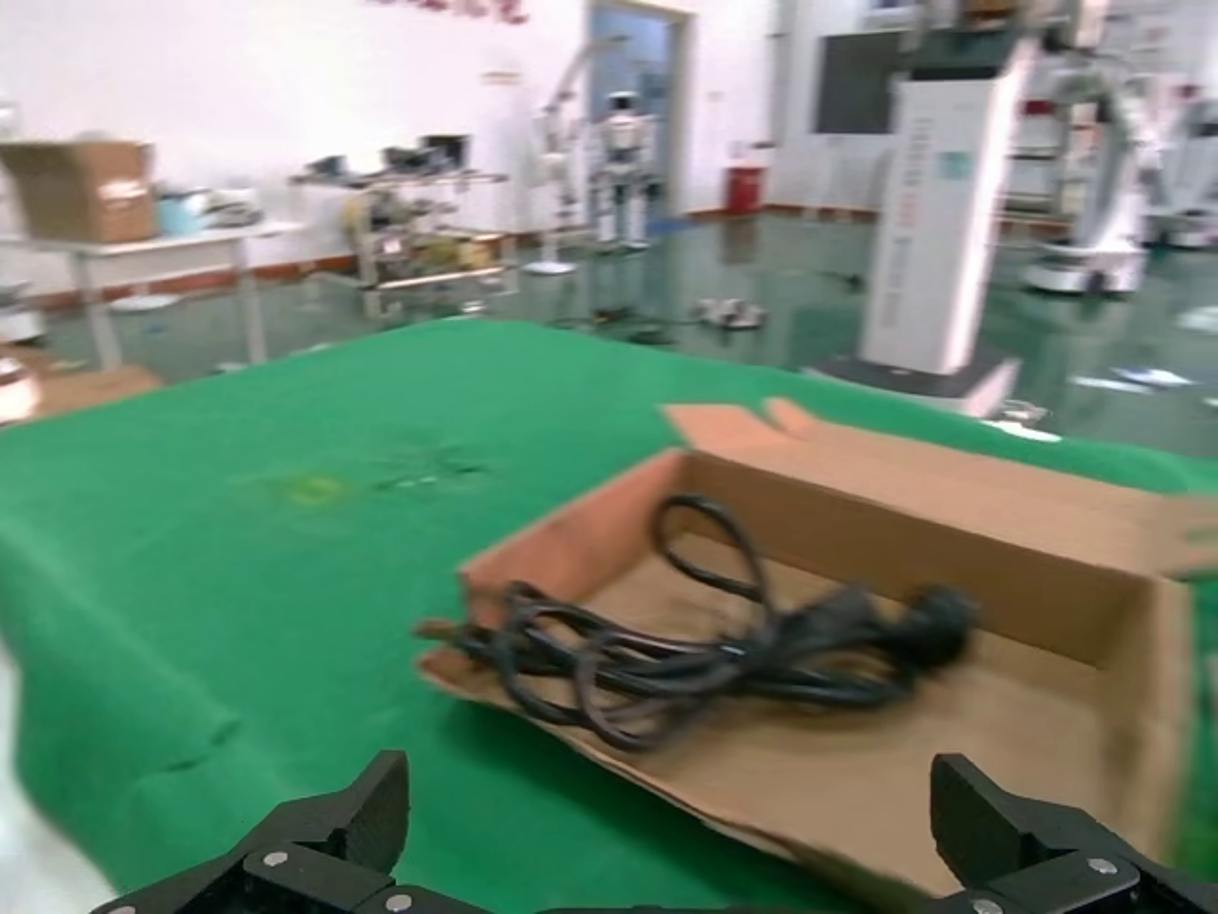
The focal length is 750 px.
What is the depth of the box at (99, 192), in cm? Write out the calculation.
True size ≈ 44.1 cm
Opposite edges: (18, 192), (151, 192)
Apparent size = 151 - 18 = 133 px
Depth = focal length · true size / apparent size = 750 · 44.1 / 133 = 248.7 cm
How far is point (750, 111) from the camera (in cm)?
702.3
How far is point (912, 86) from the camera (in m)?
2.161
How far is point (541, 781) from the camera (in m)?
0.280
